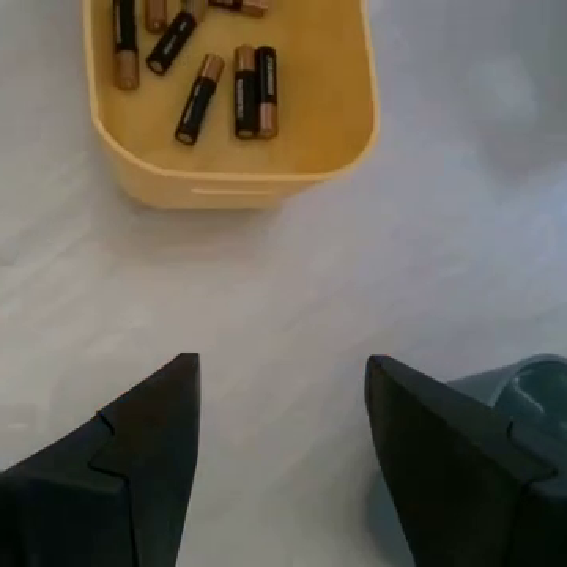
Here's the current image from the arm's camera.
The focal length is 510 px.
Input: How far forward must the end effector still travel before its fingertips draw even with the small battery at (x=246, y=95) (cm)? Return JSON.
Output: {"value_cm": 15.5}
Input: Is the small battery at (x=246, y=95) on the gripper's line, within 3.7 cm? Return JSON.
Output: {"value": false}
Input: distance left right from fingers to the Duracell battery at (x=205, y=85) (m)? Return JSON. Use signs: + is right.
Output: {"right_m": -0.018}
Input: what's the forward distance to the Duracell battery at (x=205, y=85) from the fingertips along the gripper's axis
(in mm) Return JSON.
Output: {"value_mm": 150}
